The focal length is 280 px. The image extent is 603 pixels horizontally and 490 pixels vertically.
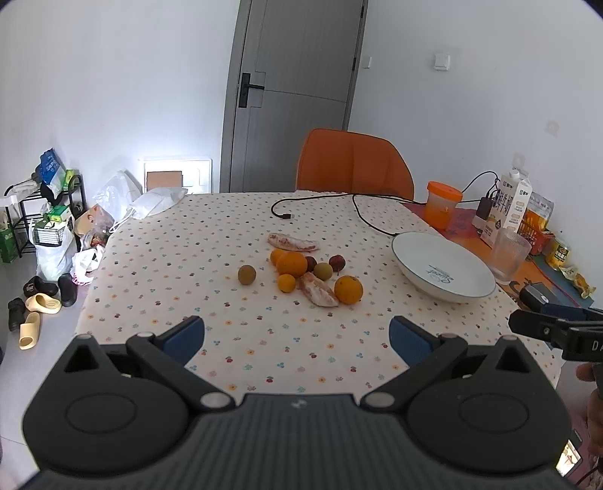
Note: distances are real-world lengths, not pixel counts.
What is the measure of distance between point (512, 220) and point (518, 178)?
0.352ft

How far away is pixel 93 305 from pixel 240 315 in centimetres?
18.9

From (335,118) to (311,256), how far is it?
5.375 ft

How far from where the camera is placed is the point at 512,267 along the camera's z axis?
44.3cm

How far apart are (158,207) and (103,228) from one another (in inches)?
51.02

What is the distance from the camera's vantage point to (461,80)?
0.89 metres

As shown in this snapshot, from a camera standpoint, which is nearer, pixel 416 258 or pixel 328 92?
pixel 416 258

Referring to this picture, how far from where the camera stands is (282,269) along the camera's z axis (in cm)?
37.6

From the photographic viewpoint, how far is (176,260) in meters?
0.39

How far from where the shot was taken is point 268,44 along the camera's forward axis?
138.5 cm

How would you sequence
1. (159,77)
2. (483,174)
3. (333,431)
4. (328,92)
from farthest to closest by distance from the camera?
(328,92) > (159,77) > (483,174) > (333,431)

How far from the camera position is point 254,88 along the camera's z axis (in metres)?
1.52

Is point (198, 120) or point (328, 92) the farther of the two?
point (328, 92)

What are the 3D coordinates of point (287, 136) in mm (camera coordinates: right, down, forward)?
(-77, -769, 1744)

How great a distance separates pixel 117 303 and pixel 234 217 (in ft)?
0.97

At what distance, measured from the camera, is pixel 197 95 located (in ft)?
4.69

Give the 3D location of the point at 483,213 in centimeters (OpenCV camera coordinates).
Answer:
(56.7, -12.2, 72.8)

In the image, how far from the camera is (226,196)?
0.62 metres

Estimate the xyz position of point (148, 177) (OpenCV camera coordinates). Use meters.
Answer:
(-0.932, -0.470, 1.529)

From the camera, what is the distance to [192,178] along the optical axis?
1.66 metres

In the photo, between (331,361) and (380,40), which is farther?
(380,40)

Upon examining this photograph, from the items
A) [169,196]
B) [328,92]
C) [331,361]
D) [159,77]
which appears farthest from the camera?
[328,92]

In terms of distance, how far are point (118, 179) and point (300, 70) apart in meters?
1.29
